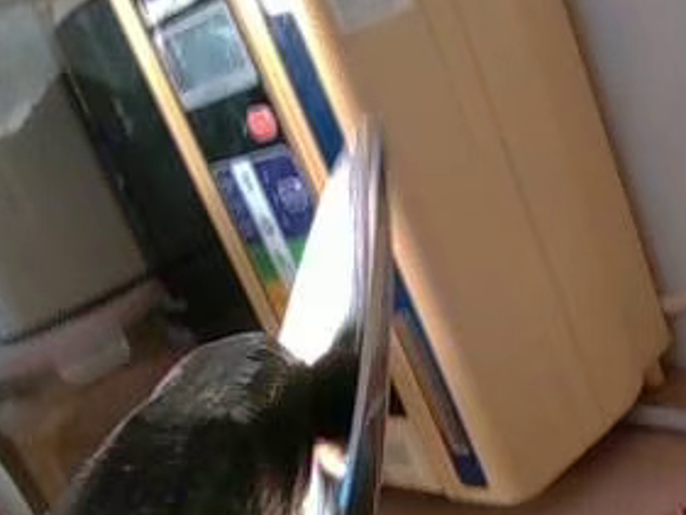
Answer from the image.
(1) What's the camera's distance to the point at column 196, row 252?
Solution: 0.547 metres or so.
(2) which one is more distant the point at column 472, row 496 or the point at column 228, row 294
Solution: The farther one is the point at column 228, row 294.
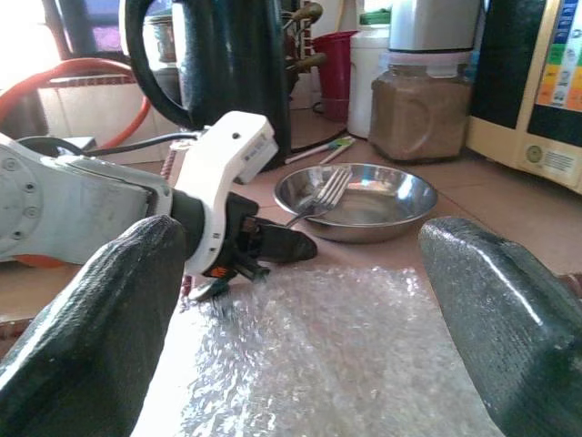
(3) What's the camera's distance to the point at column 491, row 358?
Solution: 0.066 metres or so.
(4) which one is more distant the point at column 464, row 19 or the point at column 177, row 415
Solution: The farther one is the point at column 464, row 19.
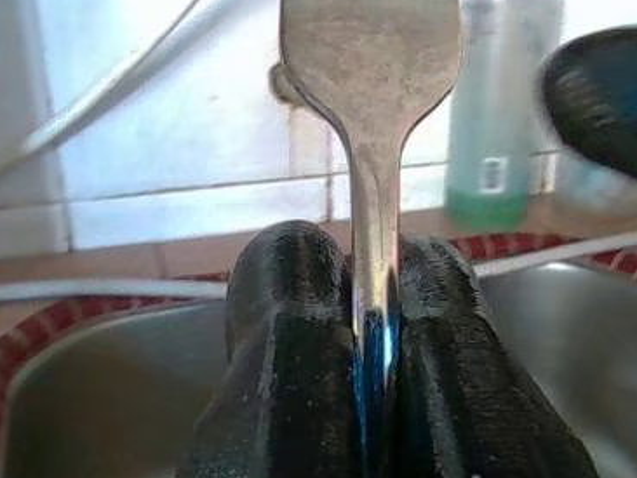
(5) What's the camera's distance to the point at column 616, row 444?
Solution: 0.493 metres or so.
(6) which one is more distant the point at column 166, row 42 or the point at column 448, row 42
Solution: The farther one is the point at column 166, row 42.
